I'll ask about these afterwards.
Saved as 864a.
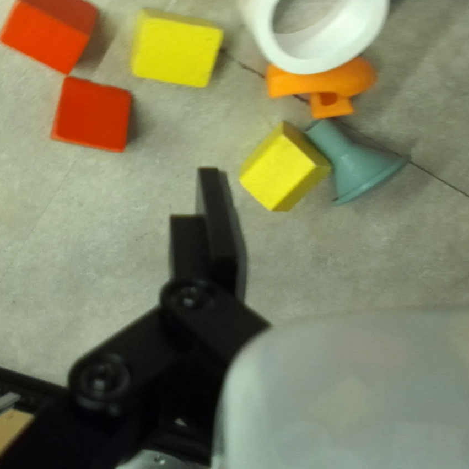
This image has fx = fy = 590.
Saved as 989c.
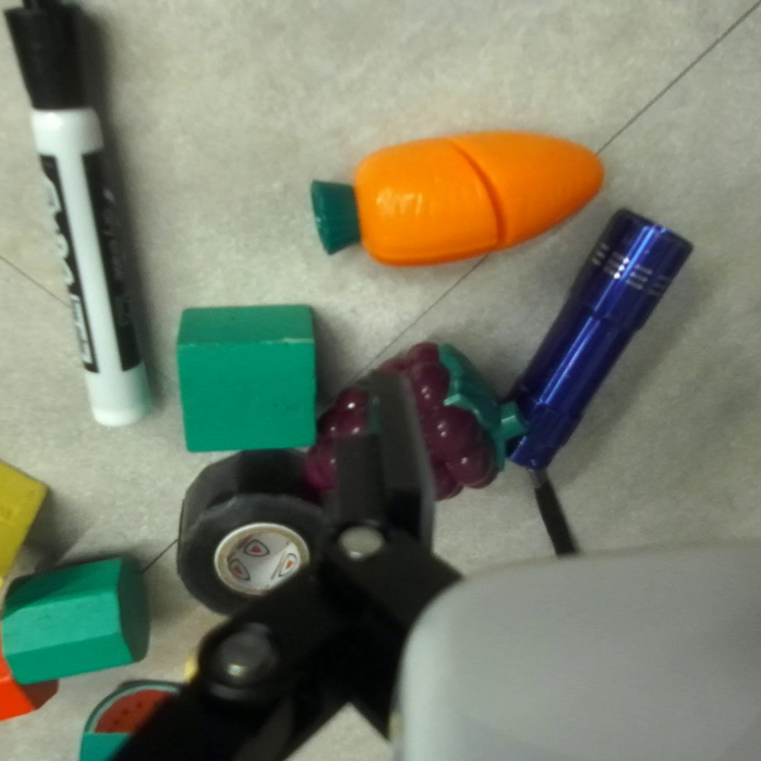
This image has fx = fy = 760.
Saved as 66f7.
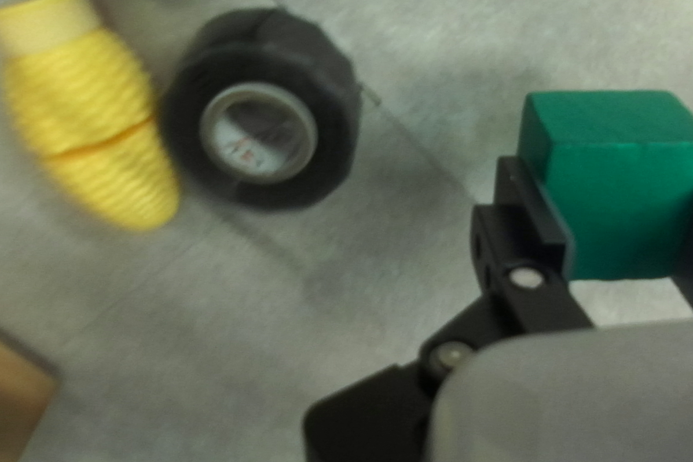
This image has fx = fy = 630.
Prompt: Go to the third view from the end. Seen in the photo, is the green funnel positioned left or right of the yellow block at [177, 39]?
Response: Right.

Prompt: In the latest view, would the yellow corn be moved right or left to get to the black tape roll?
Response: Right.

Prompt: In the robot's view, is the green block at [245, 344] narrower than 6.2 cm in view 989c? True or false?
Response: True.

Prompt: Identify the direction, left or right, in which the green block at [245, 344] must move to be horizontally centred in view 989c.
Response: Right.

